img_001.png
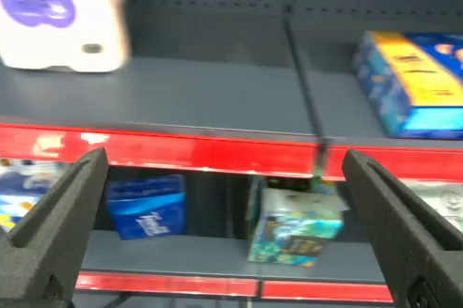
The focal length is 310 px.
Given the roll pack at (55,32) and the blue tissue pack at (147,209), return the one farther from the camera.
The blue tissue pack
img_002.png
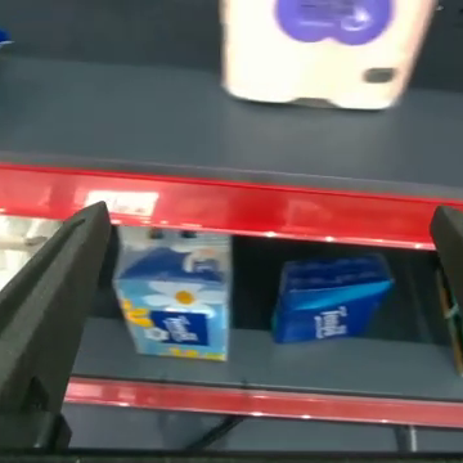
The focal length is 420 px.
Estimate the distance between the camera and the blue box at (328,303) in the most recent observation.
58.6 centimetres
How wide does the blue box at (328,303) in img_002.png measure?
15.6 centimetres
